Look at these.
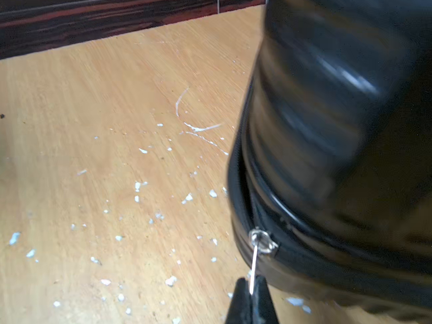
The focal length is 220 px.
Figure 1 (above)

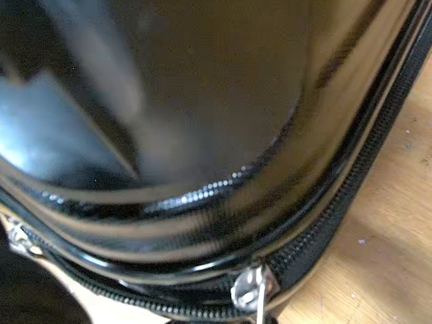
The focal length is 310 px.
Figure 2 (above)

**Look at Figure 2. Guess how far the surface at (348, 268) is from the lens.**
About 18.8 centimetres.

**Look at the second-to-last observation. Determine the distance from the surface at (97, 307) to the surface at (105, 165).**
About 14.1 centimetres.

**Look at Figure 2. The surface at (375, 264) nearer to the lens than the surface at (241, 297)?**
No.

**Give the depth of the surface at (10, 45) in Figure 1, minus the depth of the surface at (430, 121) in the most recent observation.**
25.3 centimetres.

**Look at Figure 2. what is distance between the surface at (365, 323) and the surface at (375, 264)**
About 3.3 centimetres.

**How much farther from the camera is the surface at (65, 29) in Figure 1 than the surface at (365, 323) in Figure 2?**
32.3 centimetres.

